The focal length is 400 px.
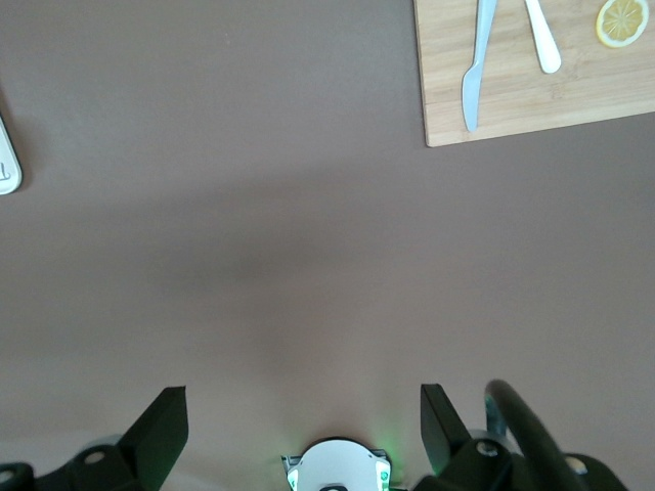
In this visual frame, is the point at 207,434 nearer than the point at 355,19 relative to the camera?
No

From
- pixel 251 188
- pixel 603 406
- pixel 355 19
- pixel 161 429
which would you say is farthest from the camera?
pixel 603 406

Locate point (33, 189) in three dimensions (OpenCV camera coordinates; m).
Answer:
(-0.429, -0.083, 0.567)

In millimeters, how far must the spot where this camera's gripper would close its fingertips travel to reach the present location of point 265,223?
428

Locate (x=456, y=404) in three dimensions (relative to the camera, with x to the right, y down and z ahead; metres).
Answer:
(0.215, 0.266, 0.666)

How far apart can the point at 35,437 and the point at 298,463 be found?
481mm

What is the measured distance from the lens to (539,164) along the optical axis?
53.3 centimetres

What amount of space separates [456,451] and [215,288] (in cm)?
54.1

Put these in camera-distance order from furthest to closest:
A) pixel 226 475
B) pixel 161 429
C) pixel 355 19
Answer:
pixel 226 475 > pixel 355 19 > pixel 161 429

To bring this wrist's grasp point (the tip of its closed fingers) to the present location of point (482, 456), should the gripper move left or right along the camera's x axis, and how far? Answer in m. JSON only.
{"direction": "right", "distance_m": 0.050}

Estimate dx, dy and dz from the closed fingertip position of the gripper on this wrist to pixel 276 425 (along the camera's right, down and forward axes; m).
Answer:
(-0.082, 0.252, 0.527)

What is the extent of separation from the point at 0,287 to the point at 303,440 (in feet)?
1.820

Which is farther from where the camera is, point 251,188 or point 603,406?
point 603,406

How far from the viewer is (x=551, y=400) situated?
65.8 cm

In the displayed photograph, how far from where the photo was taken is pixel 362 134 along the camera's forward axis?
0.529 metres

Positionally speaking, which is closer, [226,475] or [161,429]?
[161,429]

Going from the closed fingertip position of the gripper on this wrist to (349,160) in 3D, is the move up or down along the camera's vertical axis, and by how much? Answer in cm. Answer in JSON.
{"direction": "up", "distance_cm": 17.8}

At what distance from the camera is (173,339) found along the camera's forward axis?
2.100 ft

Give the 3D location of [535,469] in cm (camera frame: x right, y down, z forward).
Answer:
(4.8, 5.2, 9.2)

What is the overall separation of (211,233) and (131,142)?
164 millimetres

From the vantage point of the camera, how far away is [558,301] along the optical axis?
59.8cm

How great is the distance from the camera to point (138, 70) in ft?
1.677

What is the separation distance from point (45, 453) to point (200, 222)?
1.836 feet

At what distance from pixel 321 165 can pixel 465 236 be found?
0.753 ft

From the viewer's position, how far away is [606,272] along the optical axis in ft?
1.907

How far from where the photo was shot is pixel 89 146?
545 mm

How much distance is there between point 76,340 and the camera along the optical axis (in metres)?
0.647
